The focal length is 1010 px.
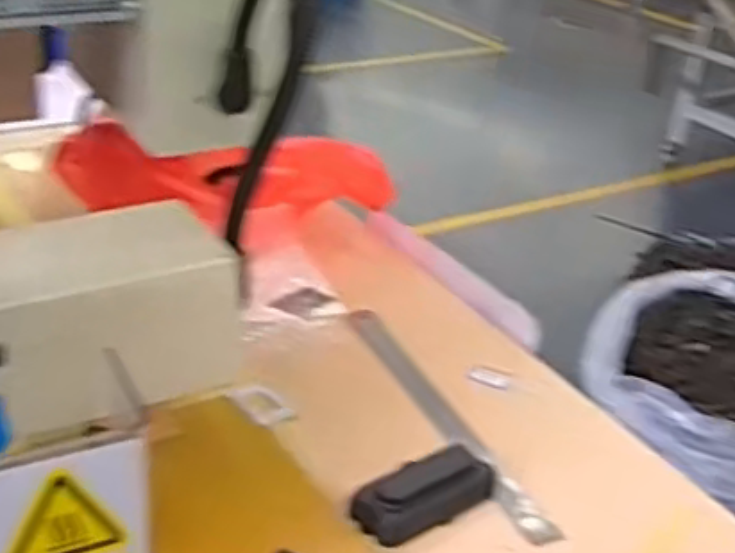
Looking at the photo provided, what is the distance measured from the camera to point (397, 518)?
2.172 feet

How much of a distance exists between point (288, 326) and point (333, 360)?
5.5cm

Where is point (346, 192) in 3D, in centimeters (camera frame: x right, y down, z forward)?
(-2.2, -8.5, 103.9)

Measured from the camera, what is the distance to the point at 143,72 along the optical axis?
2.371 feet

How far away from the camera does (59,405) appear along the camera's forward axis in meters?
0.594

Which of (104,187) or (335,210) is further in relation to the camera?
(335,210)

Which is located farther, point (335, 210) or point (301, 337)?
point (335, 210)

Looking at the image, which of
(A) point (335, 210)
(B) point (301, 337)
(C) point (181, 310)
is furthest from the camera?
(A) point (335, 210)

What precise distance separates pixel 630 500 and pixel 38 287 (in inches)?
17.82

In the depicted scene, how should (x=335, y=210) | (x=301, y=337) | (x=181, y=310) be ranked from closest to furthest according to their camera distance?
(x=181, y=310), (x=301, y=337), (x=335, y=210)

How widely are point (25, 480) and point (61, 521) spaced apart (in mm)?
34

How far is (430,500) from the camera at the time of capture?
26.52 inches

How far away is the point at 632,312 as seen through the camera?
235.1cm

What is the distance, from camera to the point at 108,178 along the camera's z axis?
0.934 m

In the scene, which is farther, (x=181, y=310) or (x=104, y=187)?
(x=104, y=187)

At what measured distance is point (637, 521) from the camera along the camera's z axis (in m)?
0.734

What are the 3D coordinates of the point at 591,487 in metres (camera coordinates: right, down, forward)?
(0.172, 0.163, 0.767)

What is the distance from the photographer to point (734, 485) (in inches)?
76.13

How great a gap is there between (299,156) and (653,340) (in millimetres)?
1420

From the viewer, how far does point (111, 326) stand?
59.7 cm

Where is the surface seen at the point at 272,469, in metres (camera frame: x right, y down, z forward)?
(-0.066, 0.135, 0.692)

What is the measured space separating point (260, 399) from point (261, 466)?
9.8cm

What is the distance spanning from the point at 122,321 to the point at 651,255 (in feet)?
7.503
